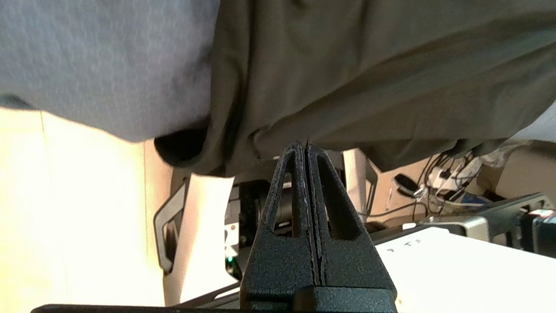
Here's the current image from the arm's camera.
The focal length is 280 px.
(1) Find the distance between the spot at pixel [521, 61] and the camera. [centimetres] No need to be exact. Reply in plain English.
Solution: It's 27 cm away.
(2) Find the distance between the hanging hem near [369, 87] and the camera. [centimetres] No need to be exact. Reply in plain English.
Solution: It's 21 cm away.
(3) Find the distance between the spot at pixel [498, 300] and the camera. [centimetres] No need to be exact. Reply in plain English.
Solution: It's 24 cm away.
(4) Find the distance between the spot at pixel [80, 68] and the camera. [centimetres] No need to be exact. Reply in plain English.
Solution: It's 15 cm away.
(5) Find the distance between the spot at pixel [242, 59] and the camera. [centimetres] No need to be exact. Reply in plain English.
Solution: It's 14 cm away.
